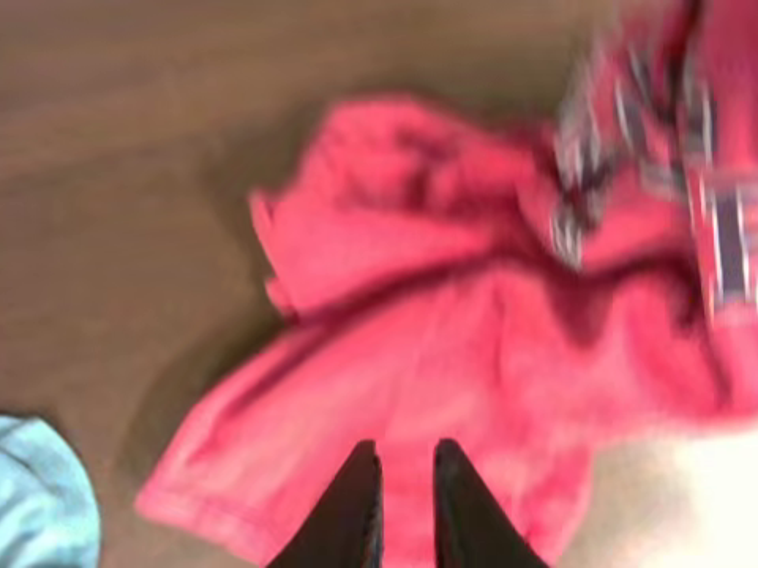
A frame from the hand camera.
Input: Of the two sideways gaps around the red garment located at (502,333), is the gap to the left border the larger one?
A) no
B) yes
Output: B) yes
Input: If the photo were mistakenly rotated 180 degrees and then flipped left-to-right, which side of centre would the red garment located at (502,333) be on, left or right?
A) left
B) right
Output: B) right
